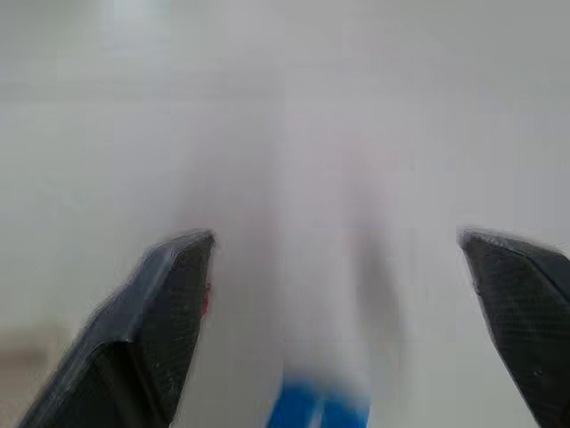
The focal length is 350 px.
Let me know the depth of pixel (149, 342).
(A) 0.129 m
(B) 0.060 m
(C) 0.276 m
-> B
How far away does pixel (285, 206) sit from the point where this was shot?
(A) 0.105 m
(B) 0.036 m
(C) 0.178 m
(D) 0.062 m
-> C
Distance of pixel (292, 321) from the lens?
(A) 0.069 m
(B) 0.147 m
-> B
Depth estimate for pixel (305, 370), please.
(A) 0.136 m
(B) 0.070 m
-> A
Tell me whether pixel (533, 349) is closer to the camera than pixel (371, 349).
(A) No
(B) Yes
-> B
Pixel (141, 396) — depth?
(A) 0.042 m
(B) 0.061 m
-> B
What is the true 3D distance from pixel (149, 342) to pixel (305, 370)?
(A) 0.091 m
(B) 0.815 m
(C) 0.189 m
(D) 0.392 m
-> A
